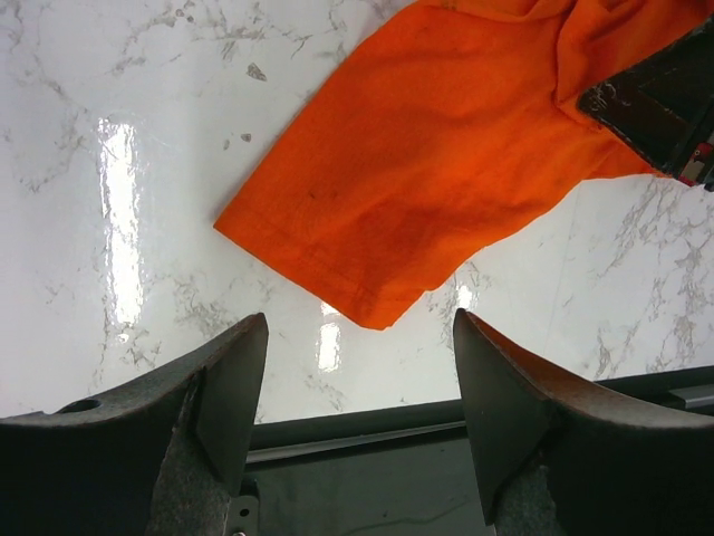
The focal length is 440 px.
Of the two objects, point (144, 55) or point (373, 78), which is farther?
point (373, 78)

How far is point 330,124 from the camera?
0.247 meters

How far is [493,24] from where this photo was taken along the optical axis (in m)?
0.236

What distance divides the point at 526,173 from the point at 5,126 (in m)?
0.286

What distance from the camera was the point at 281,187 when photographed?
0.815ft

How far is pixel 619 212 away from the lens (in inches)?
13.62

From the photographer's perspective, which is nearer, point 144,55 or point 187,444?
point 187,444

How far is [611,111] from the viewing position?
0.238 m

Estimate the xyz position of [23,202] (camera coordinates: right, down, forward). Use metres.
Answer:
(-0.166, -0.033, 0.212)

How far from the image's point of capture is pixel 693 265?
39.4 cm

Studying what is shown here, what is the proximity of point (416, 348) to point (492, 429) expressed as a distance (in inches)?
8.34

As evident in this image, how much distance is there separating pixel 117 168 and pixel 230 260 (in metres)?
0.075

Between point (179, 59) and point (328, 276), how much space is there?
0.141 m

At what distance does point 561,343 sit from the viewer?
1.199 feet

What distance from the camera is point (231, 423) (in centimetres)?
10.9

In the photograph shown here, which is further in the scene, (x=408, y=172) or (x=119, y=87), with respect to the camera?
(x=408, y=172)

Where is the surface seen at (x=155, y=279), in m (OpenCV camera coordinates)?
(-0.116, 0.005, 0.243)
